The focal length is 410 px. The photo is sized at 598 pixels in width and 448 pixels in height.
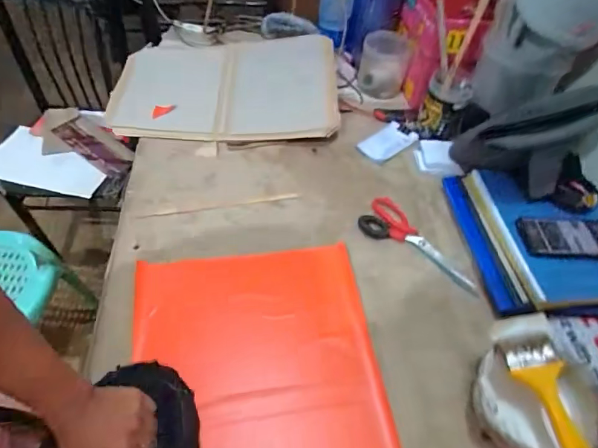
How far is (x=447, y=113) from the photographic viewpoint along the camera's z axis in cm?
83.8

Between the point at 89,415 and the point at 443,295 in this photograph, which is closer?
the point at 89,415

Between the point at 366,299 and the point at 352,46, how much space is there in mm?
719

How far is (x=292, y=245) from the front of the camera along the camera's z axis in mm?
703

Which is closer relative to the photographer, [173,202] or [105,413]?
[105,413]

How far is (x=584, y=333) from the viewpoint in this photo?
2.108 feet

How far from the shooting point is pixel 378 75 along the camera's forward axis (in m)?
0.971

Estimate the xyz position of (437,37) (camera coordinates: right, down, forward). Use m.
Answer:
(0.295, -0.397, 0.878)

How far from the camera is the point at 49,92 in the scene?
4.628 ft

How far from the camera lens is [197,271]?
2.143 ft

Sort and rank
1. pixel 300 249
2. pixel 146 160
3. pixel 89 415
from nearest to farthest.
pixel 89 415 → pixel 300 249 → pixel 146 160

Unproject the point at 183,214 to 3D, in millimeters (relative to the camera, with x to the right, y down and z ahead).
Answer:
(-205, -16, 730)

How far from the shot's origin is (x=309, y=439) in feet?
1.725

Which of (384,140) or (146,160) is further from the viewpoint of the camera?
(384,140)

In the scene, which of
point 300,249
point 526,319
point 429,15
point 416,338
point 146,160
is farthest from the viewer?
point 429,15

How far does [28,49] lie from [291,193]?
3.634 feet

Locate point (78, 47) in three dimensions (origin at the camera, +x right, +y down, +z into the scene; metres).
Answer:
(-0.700, -0.560, 1.303)

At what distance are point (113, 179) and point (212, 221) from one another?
0.647 m

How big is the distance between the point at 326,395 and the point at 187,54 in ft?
2.970

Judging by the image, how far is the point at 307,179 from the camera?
0.797 meters

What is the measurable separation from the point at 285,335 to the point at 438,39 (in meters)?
0.697

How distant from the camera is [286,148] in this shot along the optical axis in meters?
0.850

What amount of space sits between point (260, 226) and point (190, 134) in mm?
283
